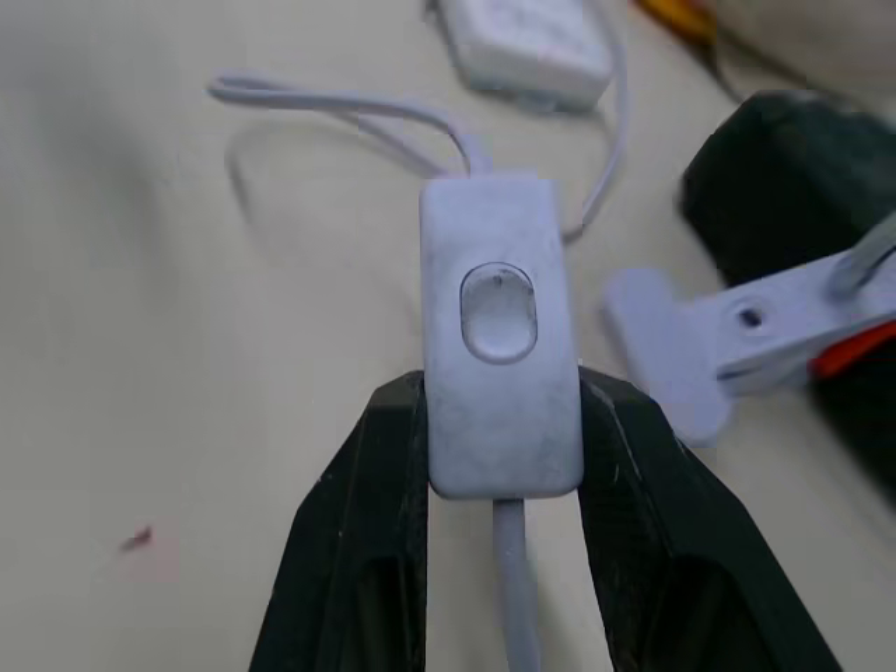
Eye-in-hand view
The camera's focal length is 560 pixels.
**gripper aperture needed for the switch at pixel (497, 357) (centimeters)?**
Around 1.2 centimeters, I'd say.

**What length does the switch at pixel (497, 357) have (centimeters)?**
around 1.6 centimeters

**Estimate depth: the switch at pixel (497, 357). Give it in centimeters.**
8.5 centimeters.

